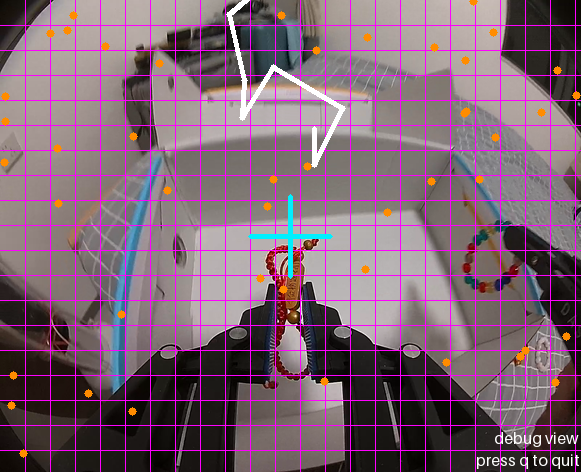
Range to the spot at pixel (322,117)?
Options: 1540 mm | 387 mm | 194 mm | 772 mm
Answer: 387 mm
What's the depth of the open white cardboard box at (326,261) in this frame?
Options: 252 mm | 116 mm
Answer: 252 mm
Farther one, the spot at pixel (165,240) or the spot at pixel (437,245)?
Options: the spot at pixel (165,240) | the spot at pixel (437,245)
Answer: the spot at pixel (437,245)
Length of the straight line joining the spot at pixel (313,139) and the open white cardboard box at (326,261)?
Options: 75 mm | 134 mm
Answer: 134 mm
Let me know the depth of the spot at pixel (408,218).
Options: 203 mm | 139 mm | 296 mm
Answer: 296 mm
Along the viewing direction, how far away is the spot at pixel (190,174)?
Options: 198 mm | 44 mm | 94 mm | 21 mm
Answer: 198 mm
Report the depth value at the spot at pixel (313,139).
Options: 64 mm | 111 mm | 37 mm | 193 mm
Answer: 193 mm
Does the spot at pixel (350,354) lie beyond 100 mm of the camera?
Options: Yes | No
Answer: No
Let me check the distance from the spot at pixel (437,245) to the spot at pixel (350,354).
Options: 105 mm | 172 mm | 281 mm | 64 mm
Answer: 281 mm
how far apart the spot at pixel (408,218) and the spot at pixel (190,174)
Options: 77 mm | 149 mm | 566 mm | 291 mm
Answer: 291 mm
